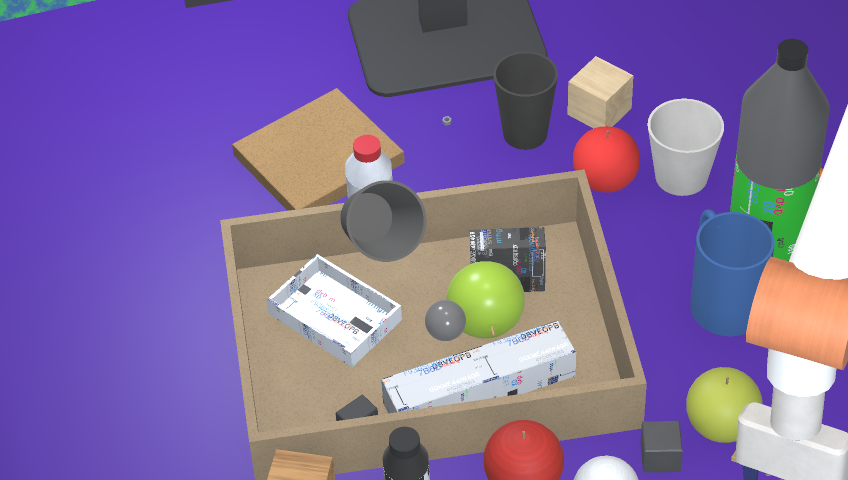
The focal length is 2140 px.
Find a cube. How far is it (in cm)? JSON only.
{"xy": [661, 446], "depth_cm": 213.6}
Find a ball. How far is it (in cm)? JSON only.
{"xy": [445, 320], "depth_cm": 220.0}
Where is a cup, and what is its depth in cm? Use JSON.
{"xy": [525, 97], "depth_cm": 238.9}
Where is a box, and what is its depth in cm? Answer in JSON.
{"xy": [513, 252], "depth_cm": 227.2}
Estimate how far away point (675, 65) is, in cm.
255.2
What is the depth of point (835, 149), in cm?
187.8
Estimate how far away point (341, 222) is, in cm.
229.6
